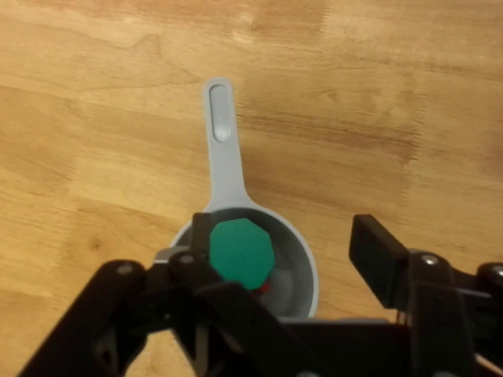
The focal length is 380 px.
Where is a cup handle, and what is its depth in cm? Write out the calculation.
Location: (228, 190)
Opposite edges: (225, 78), (229, 206)
Span in the image = √((229 − 225)² + (206 − 78)²) = 128 px
Actual span ≈ 8.0 cm
Distance from the camera = focal length × actual span / span in the image = 380 × 8.0 / 128 = 23.8 cm
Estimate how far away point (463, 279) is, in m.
0.120
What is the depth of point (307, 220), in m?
0.270
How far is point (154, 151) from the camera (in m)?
0.295
